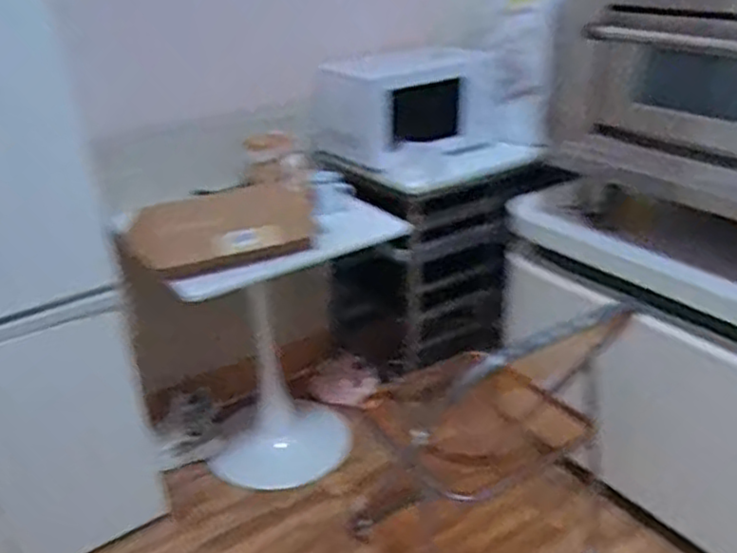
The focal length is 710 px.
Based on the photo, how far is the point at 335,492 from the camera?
6.226 ft

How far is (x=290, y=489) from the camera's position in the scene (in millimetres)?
1958

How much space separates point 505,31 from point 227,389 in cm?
135.7

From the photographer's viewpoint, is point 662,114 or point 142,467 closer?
point 662,114

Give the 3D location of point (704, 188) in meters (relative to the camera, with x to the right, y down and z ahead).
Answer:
(0.705, -0.177, 1.589)

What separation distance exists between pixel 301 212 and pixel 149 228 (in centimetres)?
31.7

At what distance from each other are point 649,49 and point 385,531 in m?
1.219

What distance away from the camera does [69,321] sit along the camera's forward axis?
4.953 feet

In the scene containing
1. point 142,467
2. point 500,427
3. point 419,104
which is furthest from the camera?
point 419,104

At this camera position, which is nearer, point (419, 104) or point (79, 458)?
point (79, 458)

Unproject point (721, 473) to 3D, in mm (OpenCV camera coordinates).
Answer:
(749, 425, 1528)

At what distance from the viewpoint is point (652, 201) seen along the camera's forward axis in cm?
167.9

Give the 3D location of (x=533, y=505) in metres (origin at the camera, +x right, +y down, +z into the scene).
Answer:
(0.423, 0.593, 1.810)

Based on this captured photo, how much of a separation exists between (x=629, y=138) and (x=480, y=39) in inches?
29.67

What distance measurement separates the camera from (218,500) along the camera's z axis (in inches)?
73.48

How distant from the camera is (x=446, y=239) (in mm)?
1961

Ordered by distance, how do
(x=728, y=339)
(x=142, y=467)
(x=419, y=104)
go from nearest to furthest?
(x=728, y=339), (x=142, y=467), (x=419, y=104)

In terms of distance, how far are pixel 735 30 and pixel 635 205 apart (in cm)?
41.4

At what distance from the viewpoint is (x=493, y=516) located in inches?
69.98

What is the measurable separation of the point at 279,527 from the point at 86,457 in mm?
521

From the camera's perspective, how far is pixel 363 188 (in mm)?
1778

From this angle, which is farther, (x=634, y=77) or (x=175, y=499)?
(x=175, y=499)

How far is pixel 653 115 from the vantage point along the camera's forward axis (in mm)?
1591
